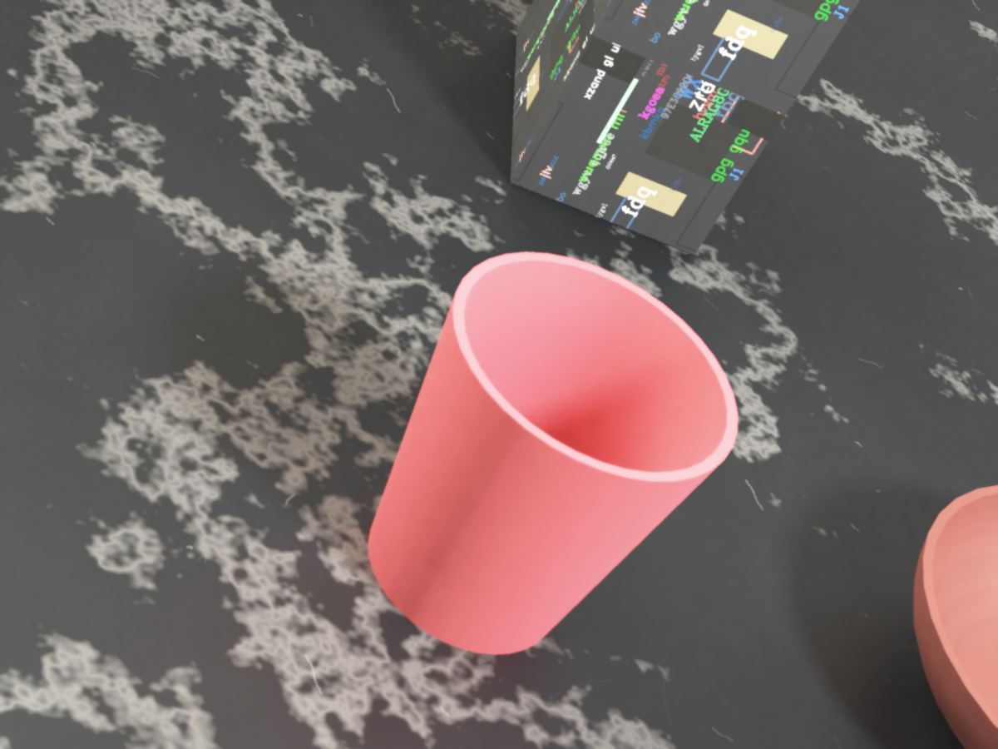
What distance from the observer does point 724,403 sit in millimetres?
589

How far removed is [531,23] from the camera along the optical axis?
2.705 feet

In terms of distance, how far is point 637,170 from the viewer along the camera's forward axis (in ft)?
2.513

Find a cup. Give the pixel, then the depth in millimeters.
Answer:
(515, 494), 560 millimeters

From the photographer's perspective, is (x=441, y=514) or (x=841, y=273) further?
(x=841, y=273)

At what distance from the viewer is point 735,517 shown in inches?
27.37

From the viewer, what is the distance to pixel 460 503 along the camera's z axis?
57.2cm

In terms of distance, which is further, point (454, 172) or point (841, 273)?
point (841, 273)

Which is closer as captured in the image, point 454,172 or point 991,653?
point 991,653

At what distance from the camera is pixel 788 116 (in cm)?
88.9

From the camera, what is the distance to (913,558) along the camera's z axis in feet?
2.361

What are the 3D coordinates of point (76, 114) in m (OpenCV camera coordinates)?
(-0.127, -0.078, 0.696)

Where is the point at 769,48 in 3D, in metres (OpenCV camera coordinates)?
(0.086, -0.103, 0.735)

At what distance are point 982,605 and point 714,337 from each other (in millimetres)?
125

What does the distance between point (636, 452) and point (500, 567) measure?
58 mm

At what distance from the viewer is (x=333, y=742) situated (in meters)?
0.562

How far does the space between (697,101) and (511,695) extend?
0.234 m
